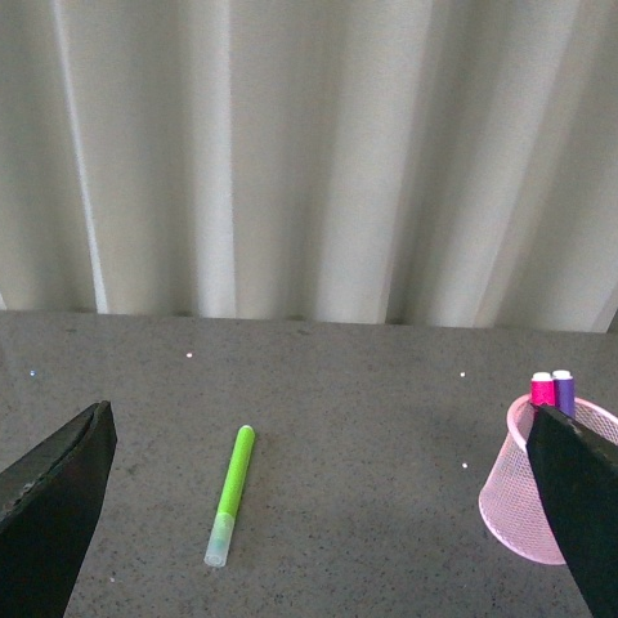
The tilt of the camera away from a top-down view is 60°.
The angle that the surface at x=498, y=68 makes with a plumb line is 6°.
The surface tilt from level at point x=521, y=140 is 83°.
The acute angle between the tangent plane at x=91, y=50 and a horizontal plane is 86°.
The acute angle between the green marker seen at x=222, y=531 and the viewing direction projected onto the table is 2°.
